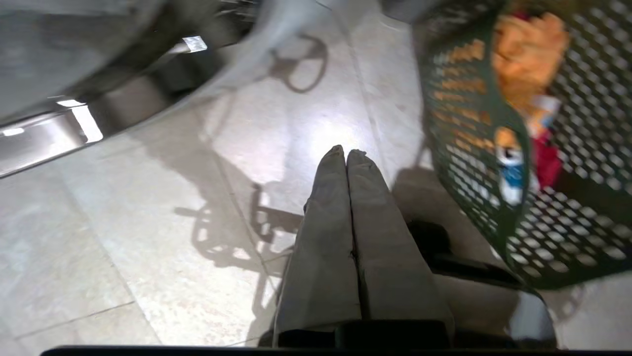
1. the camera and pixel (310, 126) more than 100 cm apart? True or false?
False
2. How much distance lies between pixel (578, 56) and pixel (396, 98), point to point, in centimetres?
Around 30.1 cm
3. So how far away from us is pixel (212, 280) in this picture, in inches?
Around 29.6 in
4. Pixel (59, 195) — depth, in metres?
Around 0.694 m
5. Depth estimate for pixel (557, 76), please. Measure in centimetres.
Around 55.2 cm
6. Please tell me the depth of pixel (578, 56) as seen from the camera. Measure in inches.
Around 20.0 in
